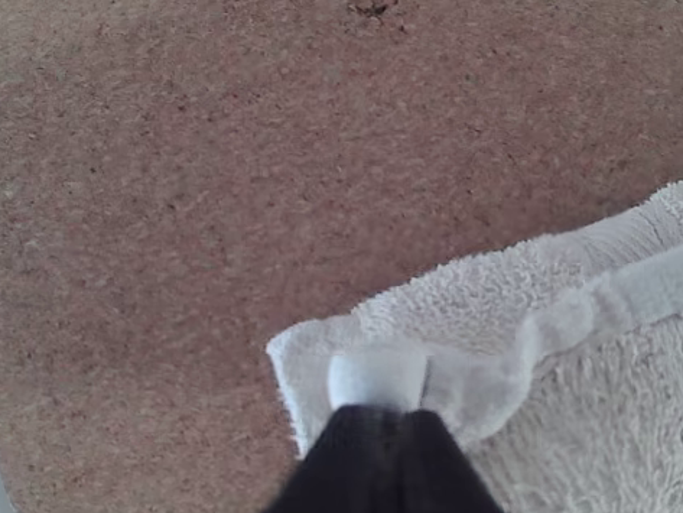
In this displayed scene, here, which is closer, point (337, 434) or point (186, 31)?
point (337, 434)

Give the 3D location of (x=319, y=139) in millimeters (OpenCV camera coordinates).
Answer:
(-5, -25, 173)

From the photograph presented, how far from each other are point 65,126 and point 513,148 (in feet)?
0.336

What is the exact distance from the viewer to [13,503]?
171 mm

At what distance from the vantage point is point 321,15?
17.2cm

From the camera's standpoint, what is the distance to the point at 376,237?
175mm

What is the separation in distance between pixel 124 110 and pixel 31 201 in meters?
0.030

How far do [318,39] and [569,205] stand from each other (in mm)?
68

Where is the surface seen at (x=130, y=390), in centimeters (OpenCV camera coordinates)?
(-4.8, 3.0, 17.2)

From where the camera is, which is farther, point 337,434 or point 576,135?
point 576,135

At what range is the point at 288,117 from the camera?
172 millimetres

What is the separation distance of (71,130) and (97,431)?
69 mm

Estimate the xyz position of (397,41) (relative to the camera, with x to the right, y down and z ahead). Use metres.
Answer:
(0.012, -0.048, 0.174)

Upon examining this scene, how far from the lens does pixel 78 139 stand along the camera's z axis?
170 mm

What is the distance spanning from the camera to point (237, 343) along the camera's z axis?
0.173 metres

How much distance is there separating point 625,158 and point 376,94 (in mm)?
61

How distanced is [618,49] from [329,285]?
89 mm

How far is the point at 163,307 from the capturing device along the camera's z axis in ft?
0.565

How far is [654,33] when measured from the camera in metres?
0.178

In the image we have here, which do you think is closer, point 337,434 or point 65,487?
point 337,434

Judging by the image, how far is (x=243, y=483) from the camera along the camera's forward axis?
0.174m
